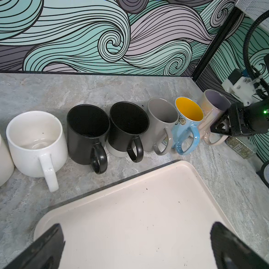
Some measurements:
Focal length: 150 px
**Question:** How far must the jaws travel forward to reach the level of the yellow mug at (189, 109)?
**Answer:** 14.4 in

